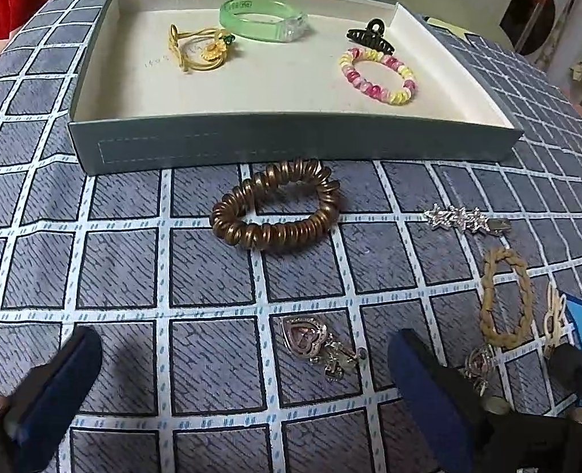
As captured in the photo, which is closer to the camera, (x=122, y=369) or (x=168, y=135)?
(x=122, y=369)

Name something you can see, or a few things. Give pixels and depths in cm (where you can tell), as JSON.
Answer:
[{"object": "pink-and-yellow beaded bracelet", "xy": [378, 76]}, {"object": "bronze coiled hair tie", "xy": [276, 205]}, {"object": "yellow flower", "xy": [199, 49], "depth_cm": 22.3}, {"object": "silver star-studded barrette", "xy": [465, 219], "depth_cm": 18.9}, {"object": "translucent green bangle", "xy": [260, 19]}, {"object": "white grid", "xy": [163, 290], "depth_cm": 13.2}]

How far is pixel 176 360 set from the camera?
0.392 feet

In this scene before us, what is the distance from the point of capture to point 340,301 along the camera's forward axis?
0.148 m

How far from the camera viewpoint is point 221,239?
0.151m

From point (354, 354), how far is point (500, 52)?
0.539m

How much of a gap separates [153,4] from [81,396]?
1.027 feet

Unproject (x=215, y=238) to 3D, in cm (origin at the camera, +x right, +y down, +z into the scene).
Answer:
(-3.3, 0.1, 15.1)

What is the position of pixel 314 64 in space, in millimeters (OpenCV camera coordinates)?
(20, -127, 240)

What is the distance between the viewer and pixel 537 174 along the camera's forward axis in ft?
0.824

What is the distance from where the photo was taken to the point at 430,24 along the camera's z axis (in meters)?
0.399

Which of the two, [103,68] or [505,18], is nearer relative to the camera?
[103,68]

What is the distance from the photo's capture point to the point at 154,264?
0.137 m

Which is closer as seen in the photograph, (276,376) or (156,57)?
(276,376)

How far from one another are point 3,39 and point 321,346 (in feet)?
3.092

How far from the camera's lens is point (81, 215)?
14.1 cm

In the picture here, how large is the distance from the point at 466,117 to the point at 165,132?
243 mm

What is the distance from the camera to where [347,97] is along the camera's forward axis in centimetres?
22.5
